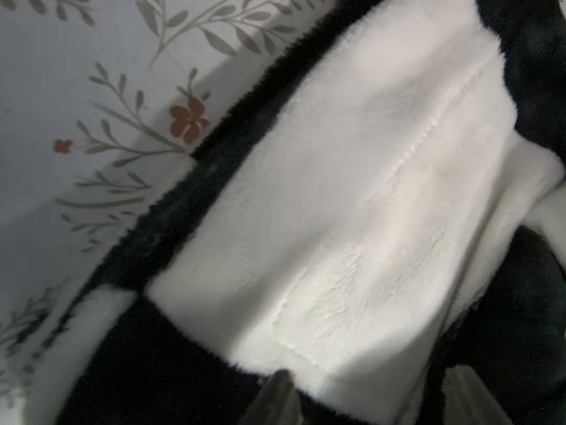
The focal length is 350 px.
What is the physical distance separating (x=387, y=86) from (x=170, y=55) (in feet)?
0.231

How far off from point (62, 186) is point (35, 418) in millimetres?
59

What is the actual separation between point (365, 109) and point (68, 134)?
8.6 cm

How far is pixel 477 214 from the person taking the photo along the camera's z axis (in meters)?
0.139

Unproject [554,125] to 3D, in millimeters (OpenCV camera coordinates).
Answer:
(147, -44, 162)

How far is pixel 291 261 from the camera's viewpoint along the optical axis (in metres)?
0.117

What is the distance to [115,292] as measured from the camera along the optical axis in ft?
0.363

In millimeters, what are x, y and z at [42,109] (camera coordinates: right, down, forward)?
(-59, -25, 105)

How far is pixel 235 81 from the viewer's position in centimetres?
11.7

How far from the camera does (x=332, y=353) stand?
4.92 inches

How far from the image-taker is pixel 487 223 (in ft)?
0.459

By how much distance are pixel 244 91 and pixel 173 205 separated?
1.56 inches

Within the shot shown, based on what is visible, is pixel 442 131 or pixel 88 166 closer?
pixel 88 166

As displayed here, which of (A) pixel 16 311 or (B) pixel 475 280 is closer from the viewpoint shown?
(A) pixel 16 311

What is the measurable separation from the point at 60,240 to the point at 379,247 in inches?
3.71

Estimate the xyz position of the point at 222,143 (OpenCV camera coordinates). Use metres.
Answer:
(-0.017, -0.020, 0.116)

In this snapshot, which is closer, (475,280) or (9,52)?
(9,52)

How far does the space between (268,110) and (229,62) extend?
1.8cm

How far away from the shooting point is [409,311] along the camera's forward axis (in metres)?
0.130

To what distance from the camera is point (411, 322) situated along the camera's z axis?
5.16 inches

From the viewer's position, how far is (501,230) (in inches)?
5.34
